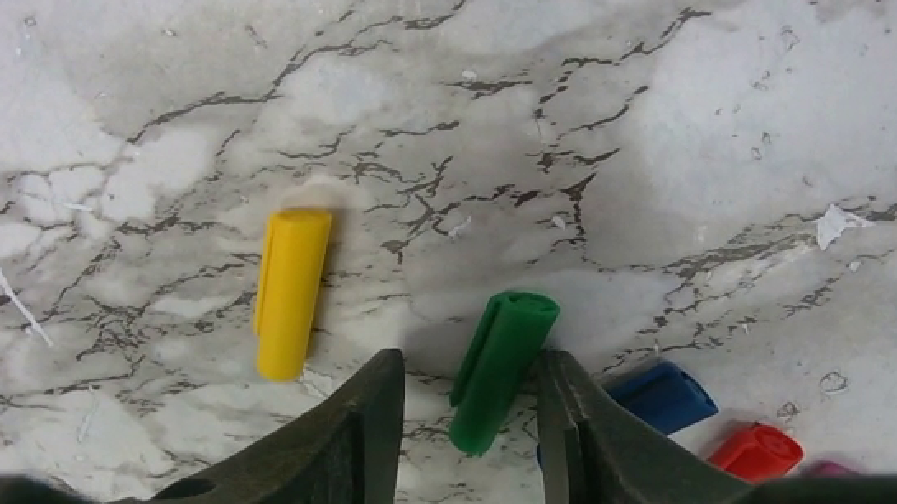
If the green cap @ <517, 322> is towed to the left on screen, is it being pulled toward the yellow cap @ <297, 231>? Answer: yes
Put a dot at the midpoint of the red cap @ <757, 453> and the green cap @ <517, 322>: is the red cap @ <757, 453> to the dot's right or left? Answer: right
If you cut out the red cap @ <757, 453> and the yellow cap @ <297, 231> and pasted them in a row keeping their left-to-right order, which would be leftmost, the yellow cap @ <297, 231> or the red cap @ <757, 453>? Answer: the yellow cap
